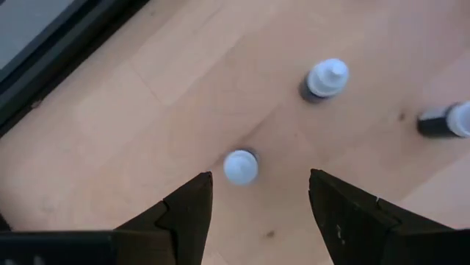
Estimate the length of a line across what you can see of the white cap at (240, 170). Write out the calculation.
Physical size ≈ 1.8 cm
Endpoints: (240, 150), (240, 185)
Size in pixels = 185 - 150 = 35 px
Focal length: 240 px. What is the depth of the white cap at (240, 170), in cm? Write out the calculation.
Depth = focal length · physical size / size in pixels = 240 · 1.8 / 35 = 12.3 cm
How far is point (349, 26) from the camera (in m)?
0.143
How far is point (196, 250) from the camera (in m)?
0.080
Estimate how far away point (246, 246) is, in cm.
14.4
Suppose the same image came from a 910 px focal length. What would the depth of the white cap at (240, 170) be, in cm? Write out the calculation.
Depth = focal length · physical size / size in pixels = 910 · 1.8 / 35 = 46.8 cm
